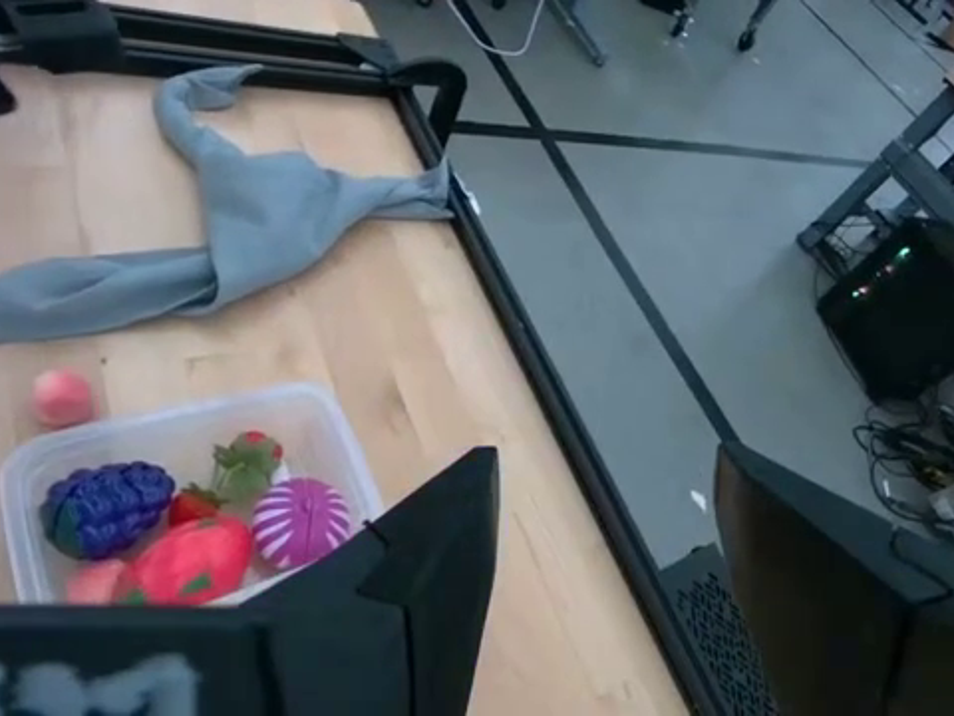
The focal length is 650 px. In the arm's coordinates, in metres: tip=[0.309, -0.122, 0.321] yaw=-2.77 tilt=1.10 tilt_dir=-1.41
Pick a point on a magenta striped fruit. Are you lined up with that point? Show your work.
Magenta striped fruit: at (299, 510)
Going straight down, the gripper lands: below the picture
Offset right in the picture: about -0.047 m
Offset up in the picture: about 0.116 m
Picture right, in the arm's axes = (cos(yaw), sin(yaw)) = (cos(-2.77), sin(-2.77)) = (-0.932, -0.363)
Picture up, in the arm's axes = (-sin(yaw), cos(yaw)) = (0.363, -0.932)
Move = offset right * picture right + offset up * picture up = -0.047 * (-0.932, -0.363) + 0.116 * (0.363, -0.932) = (0.086, -0.091) m
New position = tip + move = (0.309, -0.122) + (0.086, -0.091) = (0.395, -0.213) m
Length of the move = sqrt(0.086^2 + (-0.091)^2) = 0.125 m
Lined up (within 0.02 m)? 0.125 >= 0.02, so no
